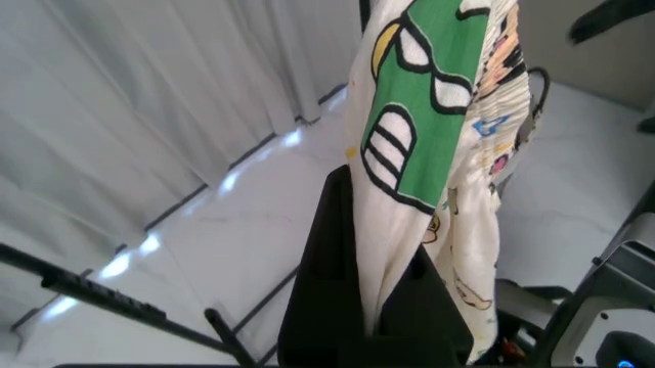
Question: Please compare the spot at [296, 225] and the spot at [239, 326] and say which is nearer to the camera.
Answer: That's the spot at [239, 326].

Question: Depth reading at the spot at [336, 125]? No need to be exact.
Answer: Roughly 1.6 m.

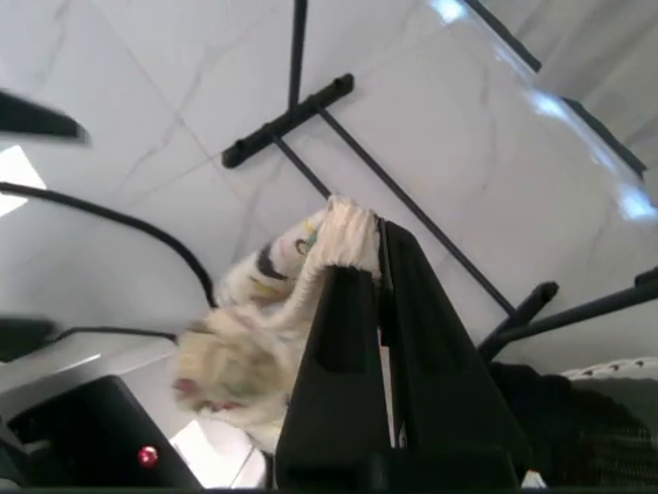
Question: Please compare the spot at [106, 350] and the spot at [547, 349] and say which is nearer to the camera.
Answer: That's the spot at [106, 350].

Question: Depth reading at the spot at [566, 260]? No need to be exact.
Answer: Roughly 1.1 m.

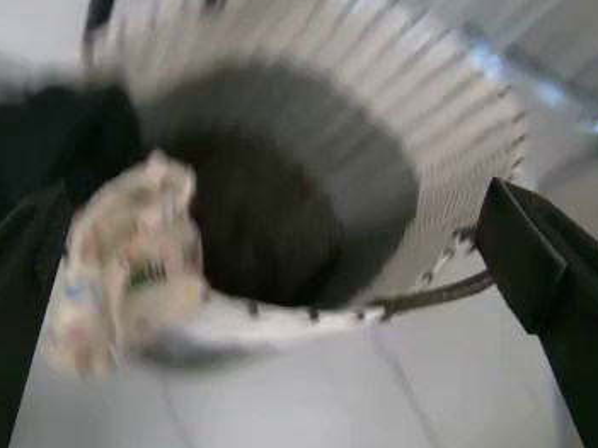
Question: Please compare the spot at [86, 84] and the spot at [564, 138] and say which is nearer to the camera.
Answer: That's the spot at [86, 84].

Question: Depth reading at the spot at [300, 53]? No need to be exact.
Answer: Roughly 0.7 m.

